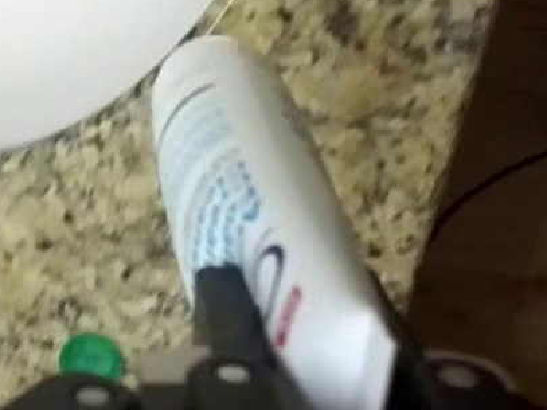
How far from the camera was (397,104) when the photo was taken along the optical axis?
18.17 inches

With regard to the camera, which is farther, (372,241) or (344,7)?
(372,241)

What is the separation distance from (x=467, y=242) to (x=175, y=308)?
3.218 ft

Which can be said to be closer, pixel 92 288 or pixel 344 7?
pixel 344 7

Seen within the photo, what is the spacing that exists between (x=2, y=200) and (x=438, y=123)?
0.694 ft

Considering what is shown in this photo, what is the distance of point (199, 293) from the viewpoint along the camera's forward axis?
6.37 inches

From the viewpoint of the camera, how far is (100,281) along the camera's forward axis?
0.490 metres

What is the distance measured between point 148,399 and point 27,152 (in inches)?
14.27

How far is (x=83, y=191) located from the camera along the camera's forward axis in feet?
1.560

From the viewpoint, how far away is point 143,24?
46.1 cm

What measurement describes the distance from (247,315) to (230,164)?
0.035 m

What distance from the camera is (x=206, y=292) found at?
16.0 cm

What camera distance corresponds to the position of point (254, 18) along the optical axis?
1.481ft

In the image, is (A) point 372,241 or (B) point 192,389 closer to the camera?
(B) point 192,389

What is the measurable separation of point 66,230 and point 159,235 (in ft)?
0.154

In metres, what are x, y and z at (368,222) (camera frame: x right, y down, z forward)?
(0.044, 0.008, 0.477)

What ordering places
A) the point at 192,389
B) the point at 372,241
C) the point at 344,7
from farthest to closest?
the point at 372,241
the point at 344,7
the point at 192,389

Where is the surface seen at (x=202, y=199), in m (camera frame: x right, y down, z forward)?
(-0.013, -0.001, 0.178)

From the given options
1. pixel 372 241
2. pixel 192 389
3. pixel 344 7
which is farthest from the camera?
pixel 372 241

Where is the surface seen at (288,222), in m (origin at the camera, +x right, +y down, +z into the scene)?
(0.002, 0.003, 0.155)

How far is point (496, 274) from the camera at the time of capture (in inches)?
56.53

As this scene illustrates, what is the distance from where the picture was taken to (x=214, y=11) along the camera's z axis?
0.450 m

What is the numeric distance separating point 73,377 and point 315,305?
0.122 ft
